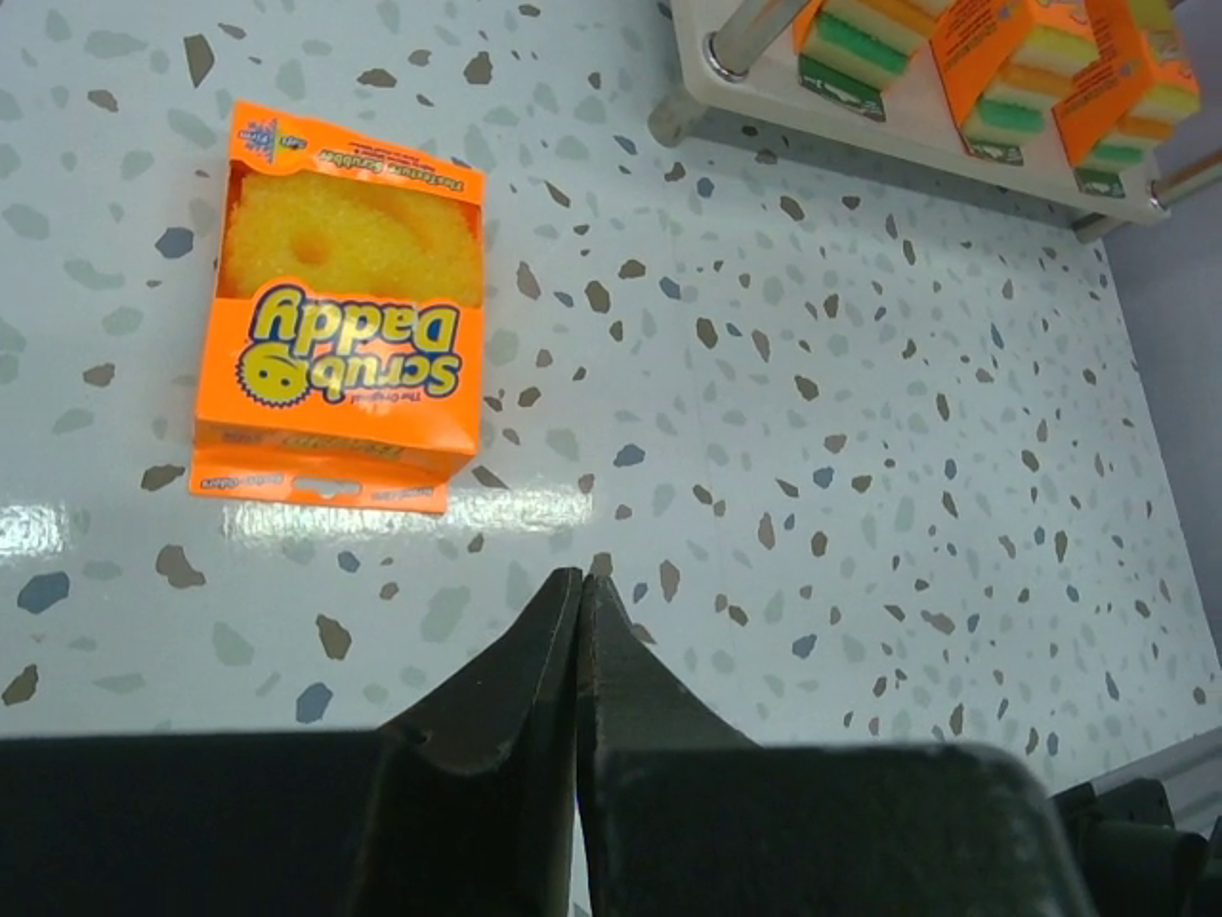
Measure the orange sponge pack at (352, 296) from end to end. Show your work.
Actual size ≈ 15.2 cm
Edge pixels: (326, 502), (373, 140)
Apparent size = √((373 − 326)² + (502 − 140)²) = 365 px
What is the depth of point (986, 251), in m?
0.60
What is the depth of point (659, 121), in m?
0.44
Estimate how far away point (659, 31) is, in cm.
47.2
